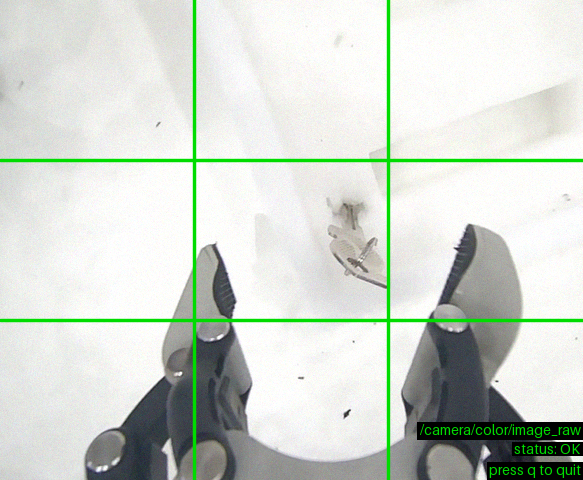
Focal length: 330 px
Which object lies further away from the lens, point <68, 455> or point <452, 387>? point <68, 455>
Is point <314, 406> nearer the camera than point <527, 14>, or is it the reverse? point <527, 14>
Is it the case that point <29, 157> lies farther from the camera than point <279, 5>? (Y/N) Y
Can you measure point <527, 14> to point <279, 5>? approximately 109 millimetres
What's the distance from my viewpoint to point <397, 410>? approximately 215 millimetres
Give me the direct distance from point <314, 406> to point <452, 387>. approximately 178 millimetres
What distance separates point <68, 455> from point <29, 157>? approximately 219 millimetres
